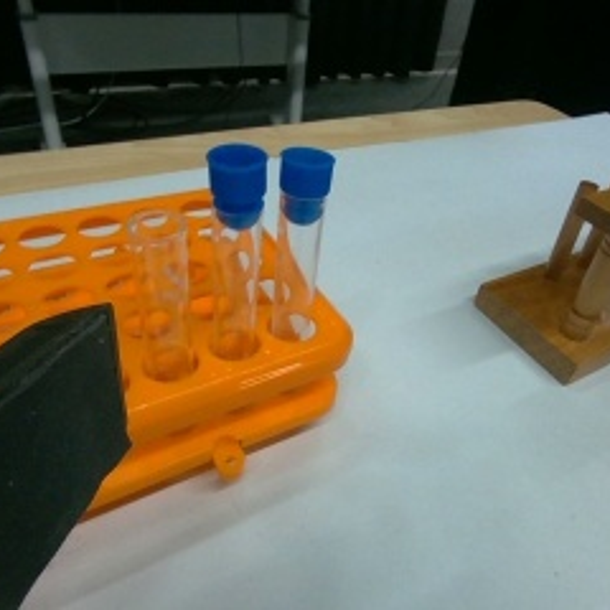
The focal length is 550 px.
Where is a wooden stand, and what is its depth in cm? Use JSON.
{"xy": [545, 303], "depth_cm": 29.2}
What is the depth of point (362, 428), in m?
0.23
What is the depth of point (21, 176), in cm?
38.5
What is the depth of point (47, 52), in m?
1.45
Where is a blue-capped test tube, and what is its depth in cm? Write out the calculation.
Pixel: (306, 161)
Opposite edges: (278, 243), (319, 245)
Apparent size = √((319 − 278)² + (245 − 243)²) = 41 px
Real size ≈ 1.3 cm
Distance = focal length × real size ÷ apparent size = 550 × 1.3 ÷ 41 = 17.4 cm
